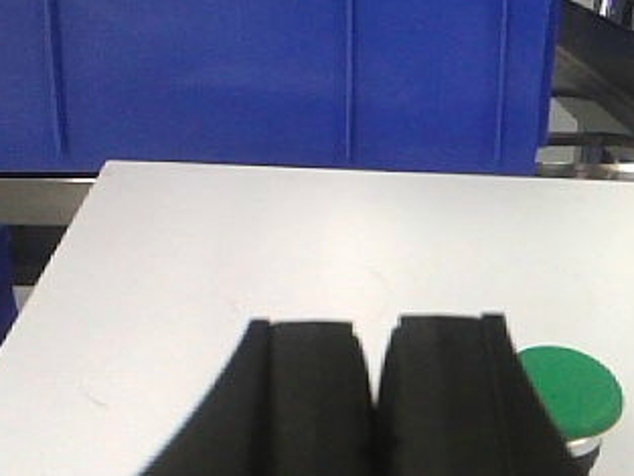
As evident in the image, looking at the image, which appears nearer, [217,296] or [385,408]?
[385,408]

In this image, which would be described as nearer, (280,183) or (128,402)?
(128,402)

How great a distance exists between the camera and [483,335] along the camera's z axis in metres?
0.107

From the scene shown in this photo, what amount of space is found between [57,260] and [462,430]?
0.434 meters

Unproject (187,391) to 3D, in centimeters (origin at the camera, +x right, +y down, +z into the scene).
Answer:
(-5.2, 6.2, 42.0)

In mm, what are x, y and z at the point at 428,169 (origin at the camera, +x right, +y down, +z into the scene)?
(73, -45, 660)

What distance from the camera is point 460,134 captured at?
655 mm

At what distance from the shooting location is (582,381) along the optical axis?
0.332 metres

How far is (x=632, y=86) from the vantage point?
0.952 meters

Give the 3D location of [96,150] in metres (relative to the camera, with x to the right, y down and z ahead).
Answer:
(-0.146, -0.058, 0.671)

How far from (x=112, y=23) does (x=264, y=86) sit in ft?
0.340

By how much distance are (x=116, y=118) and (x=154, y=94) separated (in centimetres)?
3.1

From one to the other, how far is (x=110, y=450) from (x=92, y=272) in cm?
12.2

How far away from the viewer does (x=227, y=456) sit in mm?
89

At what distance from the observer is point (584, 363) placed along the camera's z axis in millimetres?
342

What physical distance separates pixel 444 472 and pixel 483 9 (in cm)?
56.9

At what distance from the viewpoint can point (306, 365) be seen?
0.344ft

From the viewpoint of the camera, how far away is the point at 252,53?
2.101 ft

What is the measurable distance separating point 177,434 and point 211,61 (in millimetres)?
565

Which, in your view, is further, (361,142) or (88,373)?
(361,142)

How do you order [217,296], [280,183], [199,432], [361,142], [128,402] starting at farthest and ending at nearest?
[361,142]
[280,183]
[217,296]
[128,402]
[199,432]

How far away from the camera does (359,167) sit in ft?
2.172

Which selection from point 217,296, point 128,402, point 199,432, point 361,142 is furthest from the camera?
point 361,142
